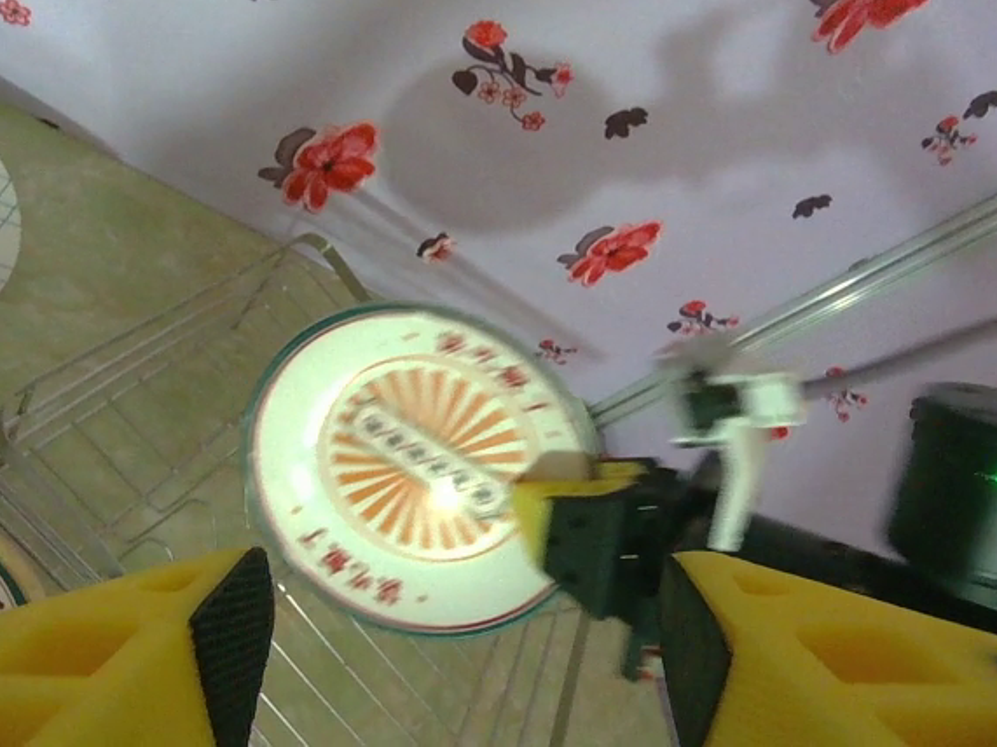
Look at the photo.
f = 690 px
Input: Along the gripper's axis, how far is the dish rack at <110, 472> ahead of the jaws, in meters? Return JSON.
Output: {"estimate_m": 0.277}
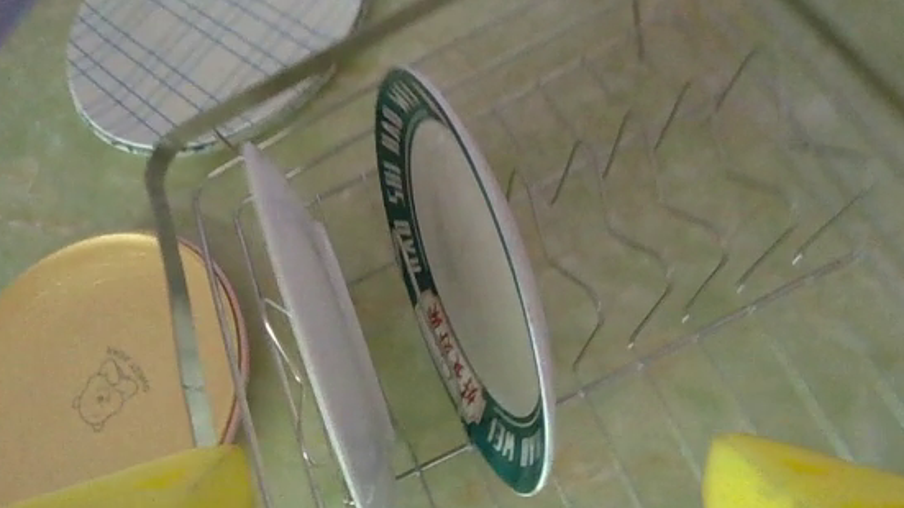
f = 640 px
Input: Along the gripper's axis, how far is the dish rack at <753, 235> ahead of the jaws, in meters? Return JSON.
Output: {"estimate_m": 0.237}
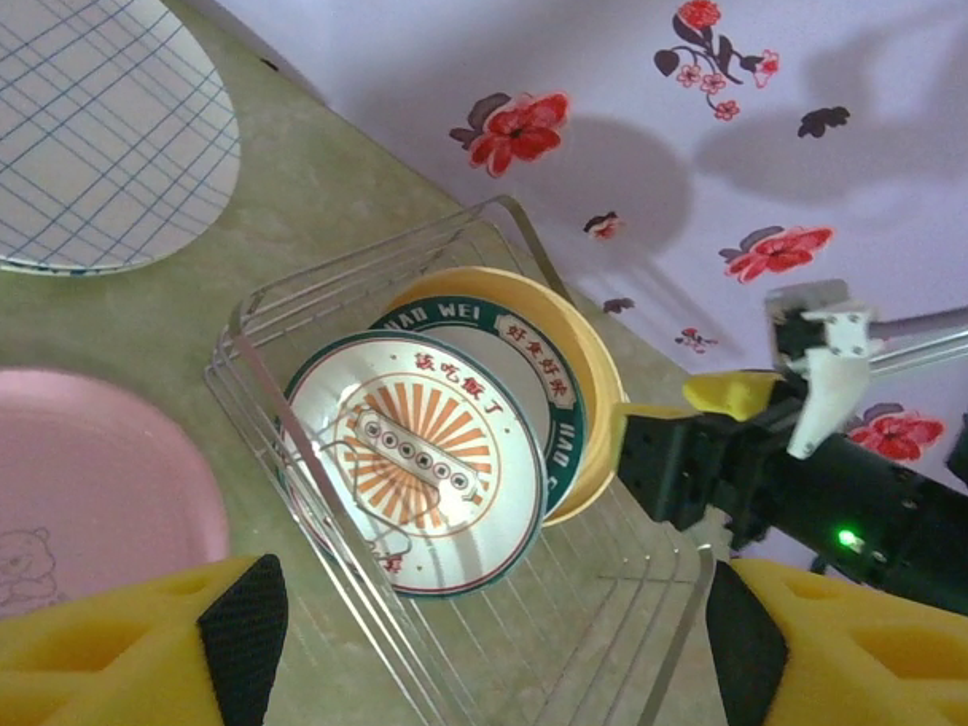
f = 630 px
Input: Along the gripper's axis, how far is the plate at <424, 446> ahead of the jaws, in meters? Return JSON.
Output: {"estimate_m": 0.244}
